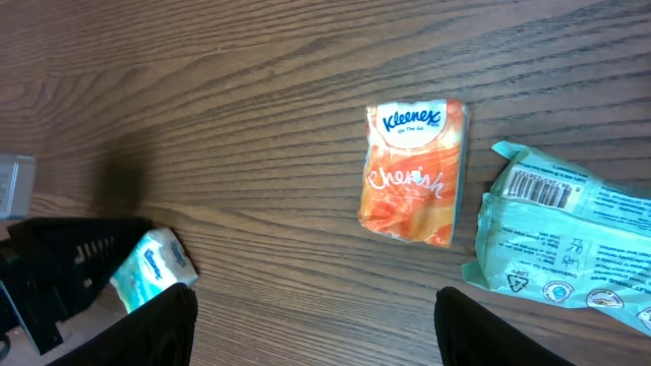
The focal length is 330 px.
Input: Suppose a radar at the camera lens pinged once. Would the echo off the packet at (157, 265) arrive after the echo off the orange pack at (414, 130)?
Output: yes
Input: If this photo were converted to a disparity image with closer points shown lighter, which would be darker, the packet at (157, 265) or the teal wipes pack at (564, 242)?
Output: the packet
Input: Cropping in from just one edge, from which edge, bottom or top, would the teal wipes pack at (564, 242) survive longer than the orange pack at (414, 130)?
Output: top
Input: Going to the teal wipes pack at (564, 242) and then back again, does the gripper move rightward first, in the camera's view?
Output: yes
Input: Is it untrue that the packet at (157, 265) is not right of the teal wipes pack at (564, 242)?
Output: no
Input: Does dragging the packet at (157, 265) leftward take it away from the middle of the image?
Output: yes
